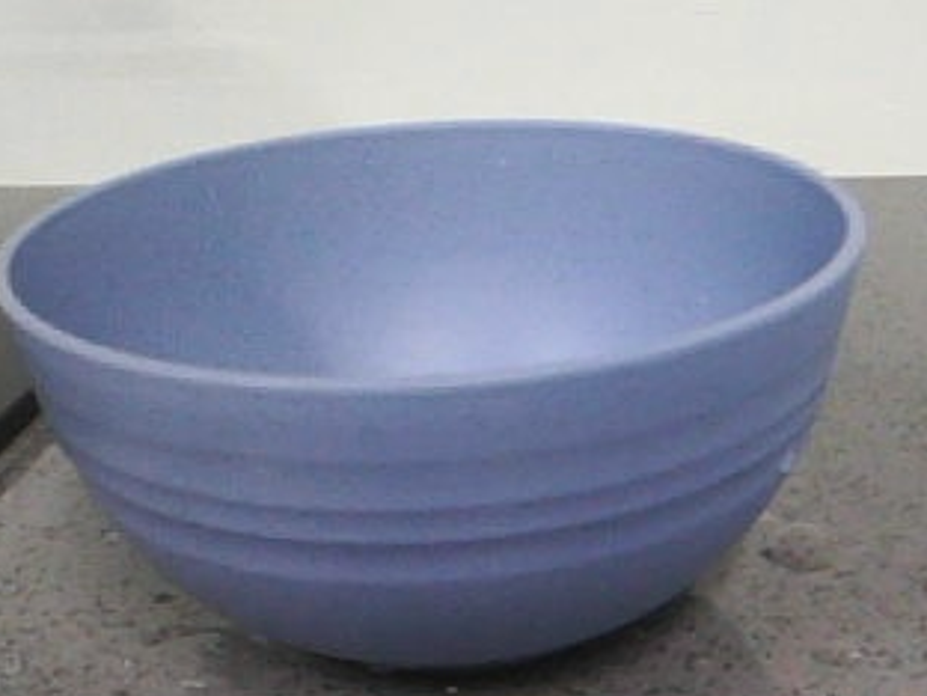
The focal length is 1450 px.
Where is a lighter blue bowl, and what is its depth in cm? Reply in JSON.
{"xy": [429, 394], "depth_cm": 19.1}
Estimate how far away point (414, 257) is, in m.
0.32
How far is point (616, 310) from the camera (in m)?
0.32
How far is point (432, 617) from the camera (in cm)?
21.7
